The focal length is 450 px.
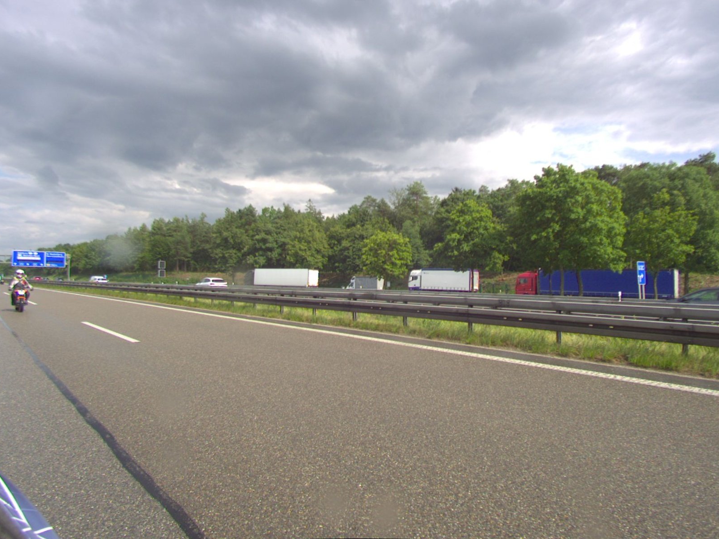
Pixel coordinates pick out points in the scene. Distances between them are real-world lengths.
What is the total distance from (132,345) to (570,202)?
32.3 meters

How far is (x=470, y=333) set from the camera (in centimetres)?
947

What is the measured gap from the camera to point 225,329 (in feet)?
40.4

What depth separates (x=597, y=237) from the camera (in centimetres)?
3313

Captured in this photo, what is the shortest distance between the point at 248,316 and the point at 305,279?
2393 inches

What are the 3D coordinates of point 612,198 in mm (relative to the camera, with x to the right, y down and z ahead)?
(19524, -5310, 34405)

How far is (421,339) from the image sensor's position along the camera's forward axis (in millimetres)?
9883

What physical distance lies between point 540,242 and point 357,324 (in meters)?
27.5

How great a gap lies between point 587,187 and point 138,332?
3259 centimetres

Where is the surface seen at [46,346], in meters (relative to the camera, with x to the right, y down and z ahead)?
(-6.69, 1.61, 9.65)

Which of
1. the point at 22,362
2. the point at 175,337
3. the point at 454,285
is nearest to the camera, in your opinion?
the point at 22,362

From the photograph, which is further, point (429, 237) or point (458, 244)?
point (429, 237)

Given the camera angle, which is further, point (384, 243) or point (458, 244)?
point (384, 243)

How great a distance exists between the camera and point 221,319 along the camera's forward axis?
1536 centimetres

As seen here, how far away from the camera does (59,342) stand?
1035cm

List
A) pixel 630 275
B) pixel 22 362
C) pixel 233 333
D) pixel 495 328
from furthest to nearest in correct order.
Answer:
pixel 630 275, pixel 233 333, pixel 495 328, pixel 22 362

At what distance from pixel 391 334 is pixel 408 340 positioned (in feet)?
1.66

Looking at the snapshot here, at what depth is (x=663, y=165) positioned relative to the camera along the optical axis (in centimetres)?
5609

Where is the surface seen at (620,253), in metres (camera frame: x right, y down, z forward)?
(20.74, -1.26, 35.42)

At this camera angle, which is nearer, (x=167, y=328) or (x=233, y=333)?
(x=233, y=333)

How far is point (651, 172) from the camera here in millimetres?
54548

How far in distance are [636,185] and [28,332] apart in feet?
205

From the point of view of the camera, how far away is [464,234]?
134 ft
